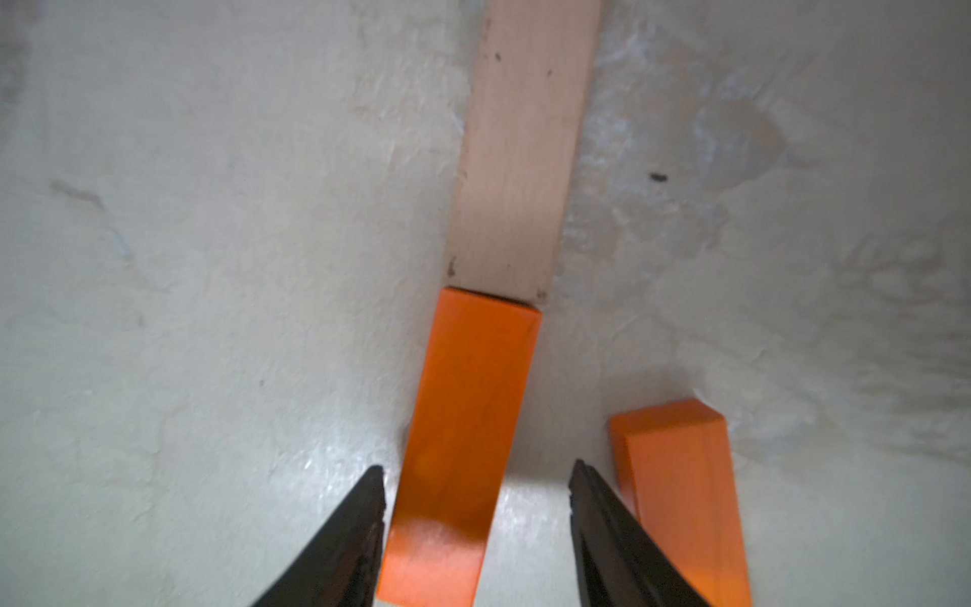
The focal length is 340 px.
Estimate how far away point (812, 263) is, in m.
0.104
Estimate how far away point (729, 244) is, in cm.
10.4
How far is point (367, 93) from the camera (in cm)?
10.2
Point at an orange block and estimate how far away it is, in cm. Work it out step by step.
Pixel: (483, 330)
Endpoints: (407, 442), (505, 465)
Apparent size = sqrt((505 - 407)**2 + (465 - 442)**2) = 101 px
Physical size ~ 2.8 cm
Depth = focal length * physical size / apparent size = 340 * 2.8 / 101 = 9.4 cm
